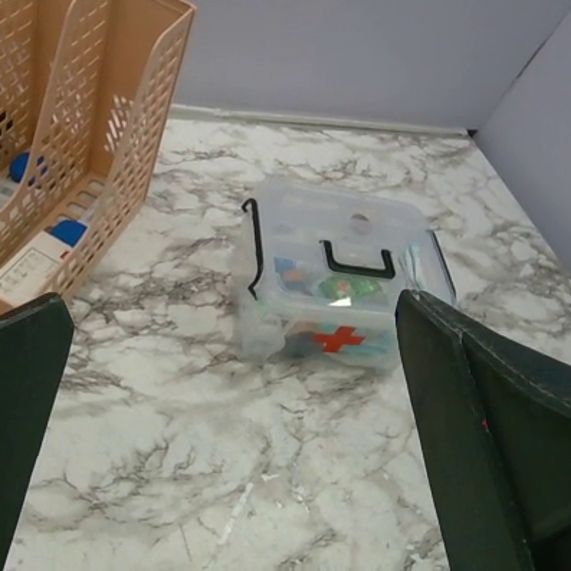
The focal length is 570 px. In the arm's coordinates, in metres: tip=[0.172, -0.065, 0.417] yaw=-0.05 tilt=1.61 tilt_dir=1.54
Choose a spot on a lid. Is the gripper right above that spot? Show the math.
Lid: pixel (343, 250)
Where the gripper would land: below the picture
Gap right in the picture ≈ 0.190 m
Gap up in the picture ≈ 0.295 m
Picture right, in the arm's axes = (cos(yaw), sin(yaw)) = (cos(-0.05), sin(-0.05)) = (0.999, -0.050)
Picture up, in the arm's axes = (-sin(yaw), cos(yaw)) = (0.050, 0.999)
Move = gap right × picture right + gap up × picture up = 0.190 × (0.999, -0.050) + 0.295 × (0.050, 0.999) = (0.205, 0.285) m
New position = tip + move = (0.172, -0.065) + (0.205, 0.285) = (0.377, 0.220) m
Distance to move = √(0.205² + 0.285²) = 0.351 m
Lined up (within 0.02 m)? 0.351 ≥ 0.02, so no
